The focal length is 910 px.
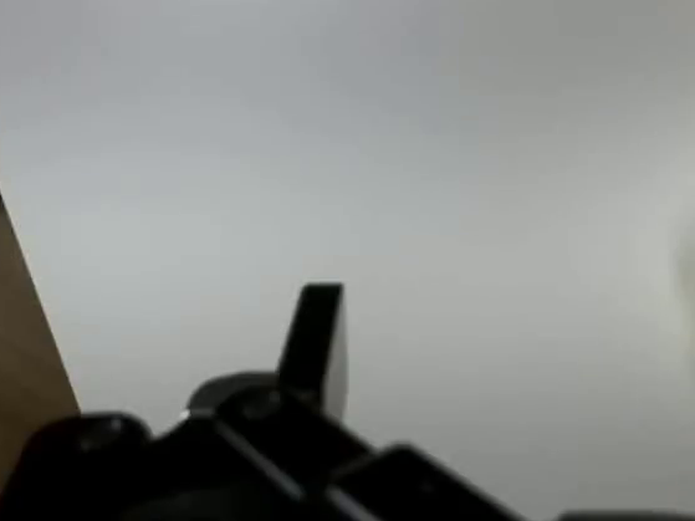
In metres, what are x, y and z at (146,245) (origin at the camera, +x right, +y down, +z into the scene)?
(-0.156, -0.012, 0.731)

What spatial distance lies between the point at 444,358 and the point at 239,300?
0.168 metres

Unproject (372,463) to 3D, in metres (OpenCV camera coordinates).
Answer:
(0.003, 0.021, 0.098)

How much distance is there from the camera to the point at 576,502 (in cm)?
72.9

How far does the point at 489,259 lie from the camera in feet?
2.173

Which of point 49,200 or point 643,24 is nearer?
point 643,24

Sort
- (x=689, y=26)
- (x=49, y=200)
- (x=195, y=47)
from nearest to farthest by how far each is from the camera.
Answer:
(x=689, y=26)
(x=195, y=47)
(x=49, y=200)

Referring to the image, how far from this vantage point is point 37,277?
76.8 cm

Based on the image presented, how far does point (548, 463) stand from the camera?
28.41 inches

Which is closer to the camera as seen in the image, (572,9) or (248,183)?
(572,9)

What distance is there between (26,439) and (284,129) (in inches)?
65.49

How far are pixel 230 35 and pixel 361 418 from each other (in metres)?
0.319

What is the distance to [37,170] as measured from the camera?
727 millimetres

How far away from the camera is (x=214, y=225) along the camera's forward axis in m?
0.708

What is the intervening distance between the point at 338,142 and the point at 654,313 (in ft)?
0.851

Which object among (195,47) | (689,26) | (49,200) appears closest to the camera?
(689,26)

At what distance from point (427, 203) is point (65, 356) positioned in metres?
0.348

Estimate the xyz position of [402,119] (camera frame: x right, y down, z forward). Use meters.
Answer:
(0.039, -0.099, 0.635)

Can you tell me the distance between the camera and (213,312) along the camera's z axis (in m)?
0.742

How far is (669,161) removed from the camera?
599mm

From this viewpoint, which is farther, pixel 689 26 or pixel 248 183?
pixel 248 183

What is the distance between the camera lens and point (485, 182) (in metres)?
0.638

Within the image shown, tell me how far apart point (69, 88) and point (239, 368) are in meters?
0.255
